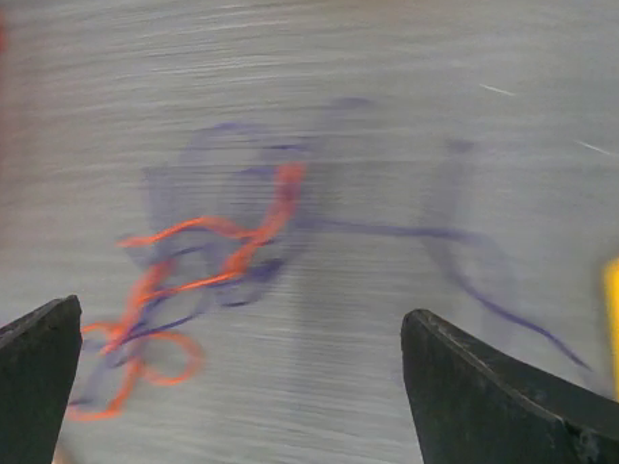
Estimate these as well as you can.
the point at (337,225) observed depth	0.289 meters
distance from camera to the point at (251,353)	0.294 meters
the point at (366,168) depth (from camera)	0.289 meters
farther item, the point at (419,34) vs the point at (73,34)	the point at (73,34)
real distance the point at (73,34) to the point at (608,219)	0.306 meters
depth to the point at (608,219)	0.258 meters
depth reading for the point at (562,134)	0.267 meters
